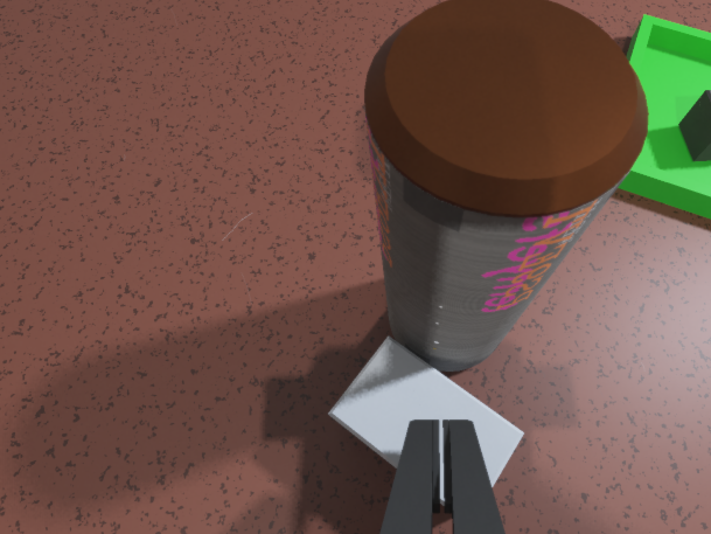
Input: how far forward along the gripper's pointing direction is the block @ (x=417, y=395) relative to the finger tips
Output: 0.8 inches.
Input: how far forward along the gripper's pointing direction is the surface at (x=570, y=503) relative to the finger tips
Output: 0.8 inches.
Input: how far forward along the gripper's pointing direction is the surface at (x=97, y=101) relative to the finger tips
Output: 6.3 inches.
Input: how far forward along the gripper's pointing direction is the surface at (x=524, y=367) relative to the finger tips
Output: 2.3 inches.
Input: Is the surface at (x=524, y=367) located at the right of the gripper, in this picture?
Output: Yes.
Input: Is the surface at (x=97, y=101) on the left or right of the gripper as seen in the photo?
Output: Left.
